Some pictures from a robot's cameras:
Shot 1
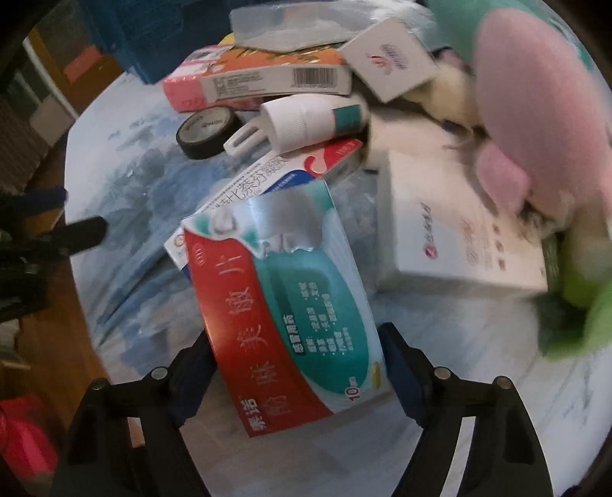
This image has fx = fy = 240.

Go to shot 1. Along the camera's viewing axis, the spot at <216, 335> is 9.4 centimetres out.
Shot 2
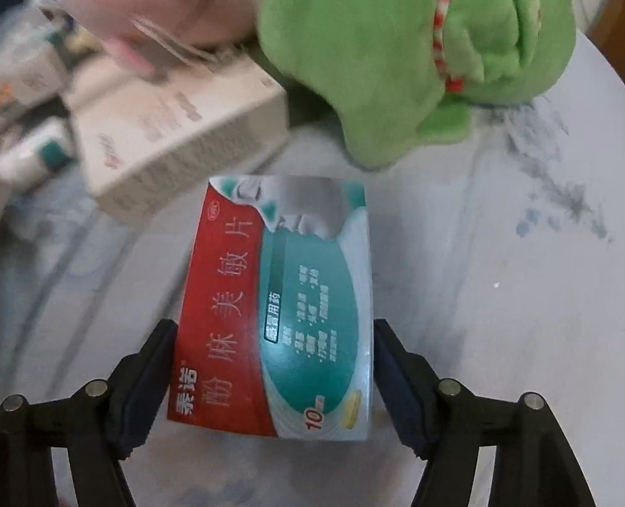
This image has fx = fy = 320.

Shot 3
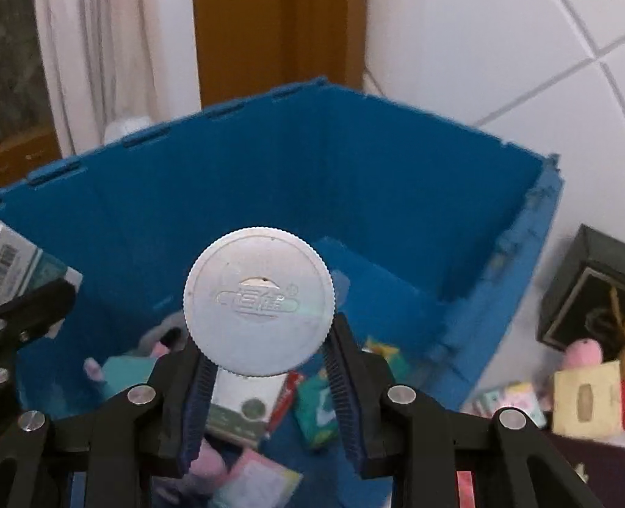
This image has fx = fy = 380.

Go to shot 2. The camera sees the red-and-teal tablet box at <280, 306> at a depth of 10.9 centimetres.
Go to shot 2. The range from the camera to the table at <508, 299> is 14.8 centimetres.
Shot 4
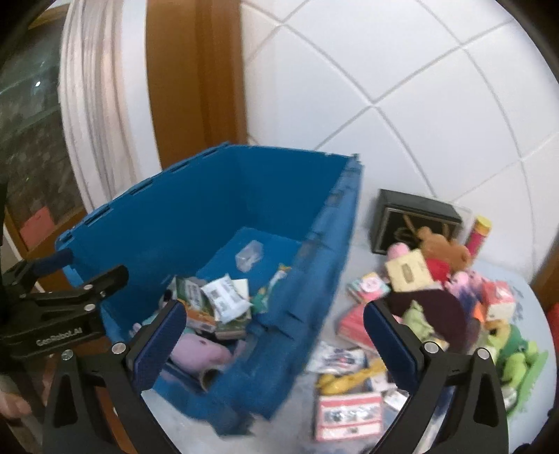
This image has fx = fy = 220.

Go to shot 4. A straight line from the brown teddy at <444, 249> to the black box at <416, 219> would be 12.2 centimetres long.
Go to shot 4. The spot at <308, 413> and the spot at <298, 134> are 78.3 centimetres apart.
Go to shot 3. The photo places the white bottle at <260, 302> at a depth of 8.8 centimetres.
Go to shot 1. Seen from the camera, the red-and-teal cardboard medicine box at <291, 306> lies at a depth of 9.9 centimetres.
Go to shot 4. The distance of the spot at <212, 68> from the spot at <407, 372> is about 80.4 centimetres.
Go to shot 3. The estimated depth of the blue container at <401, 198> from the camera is 58.6 centimetres.
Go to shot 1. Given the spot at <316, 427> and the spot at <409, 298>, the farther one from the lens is the spot at <409, 298>.
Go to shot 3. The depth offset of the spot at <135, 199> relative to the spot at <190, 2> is -53.4 centimetres.
